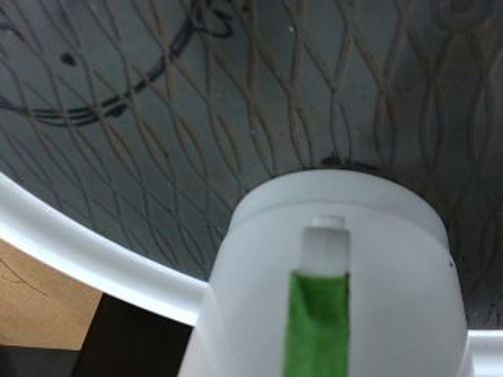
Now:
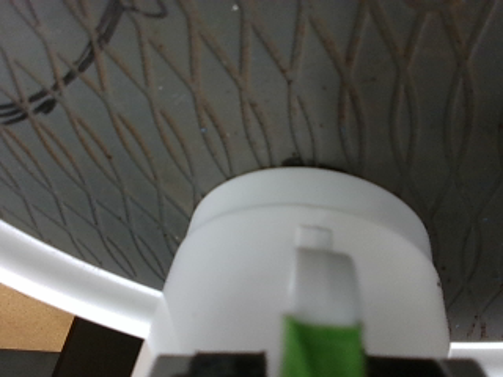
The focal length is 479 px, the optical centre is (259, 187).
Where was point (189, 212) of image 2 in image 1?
[232, 206]
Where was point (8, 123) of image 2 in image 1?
[80, 124]
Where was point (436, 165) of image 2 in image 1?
[459, 164]
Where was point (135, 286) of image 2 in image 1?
[177, 275]
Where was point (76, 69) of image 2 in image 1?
[147, 79]
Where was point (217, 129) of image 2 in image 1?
[266, 131]
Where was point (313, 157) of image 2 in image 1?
[349, 156]
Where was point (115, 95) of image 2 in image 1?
[179, 101]
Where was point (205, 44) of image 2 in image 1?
[262, 59]
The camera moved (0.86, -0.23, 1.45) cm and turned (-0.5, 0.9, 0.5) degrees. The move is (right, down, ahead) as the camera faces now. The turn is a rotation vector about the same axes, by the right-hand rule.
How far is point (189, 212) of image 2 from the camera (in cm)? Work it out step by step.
Same point in image 1: (232, 206)
Lens distortion: small
Corrected for the turn = (232, 206) rotated by (0.5, -0.9, -0.5) degrees = (225, 202)
Shift in x = 225 - 189 = 36 px
Pixels from centre = 225 - 259 = -34 px
Depth = (focal length * move right - pixels from centre * move ahead) / shift = (479 * 0.86 - (-34) * 1.45) / 36 = (411.94 - (-49.3)) / 36 = 461.24 / 36 = 12.8 cm
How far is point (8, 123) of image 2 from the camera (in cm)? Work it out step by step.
Same point in image 1: (80, 124)
Lens distortion: small
Corrected for the turn = (80, 124) rotated by (0.5, -0.9, -0.5) degrees = (71, 121)
Shift in x = 71 - 8 = 63 px
Pixels from centre = 71 - 259 = -188 px
Depth = (focal length * move right - pixels from centre * move ahead) / shift = (479 * 0.86 - (-188) * 1.45) / 63 = (411.94 - (-272.6)) / 63 = 684.54 / 63 = 10.9 cm
